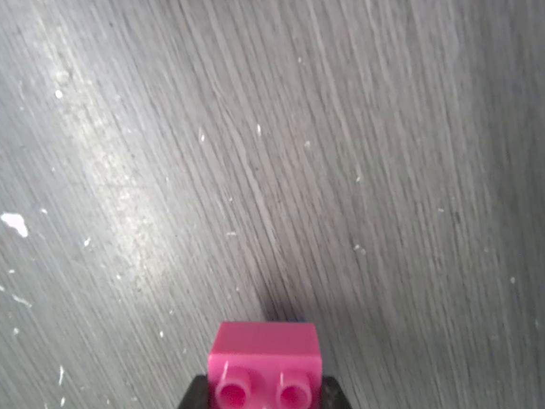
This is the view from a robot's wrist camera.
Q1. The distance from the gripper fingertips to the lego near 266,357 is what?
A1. 1.6 centimeters

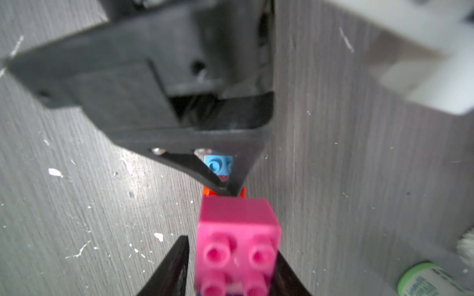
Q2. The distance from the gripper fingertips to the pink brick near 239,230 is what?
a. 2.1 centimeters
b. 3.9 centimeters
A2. b

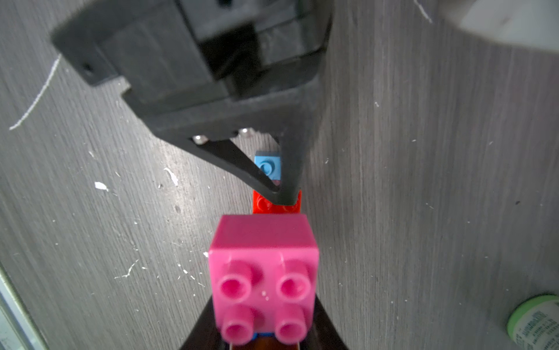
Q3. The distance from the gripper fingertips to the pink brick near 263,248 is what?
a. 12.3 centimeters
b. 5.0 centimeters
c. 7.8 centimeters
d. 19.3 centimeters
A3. b

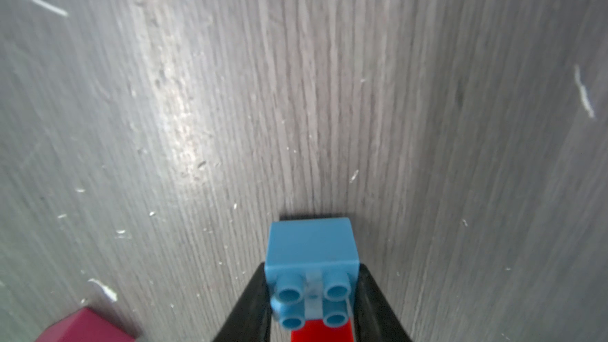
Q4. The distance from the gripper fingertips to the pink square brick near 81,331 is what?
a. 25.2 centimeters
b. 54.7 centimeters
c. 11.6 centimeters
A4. c

